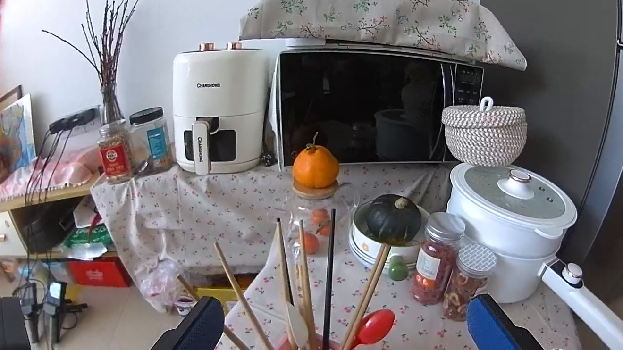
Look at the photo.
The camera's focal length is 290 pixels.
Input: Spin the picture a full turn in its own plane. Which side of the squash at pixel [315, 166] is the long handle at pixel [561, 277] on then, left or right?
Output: Right
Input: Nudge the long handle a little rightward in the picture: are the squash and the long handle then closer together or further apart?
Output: Further apart
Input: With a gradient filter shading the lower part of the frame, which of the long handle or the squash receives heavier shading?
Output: The long handle
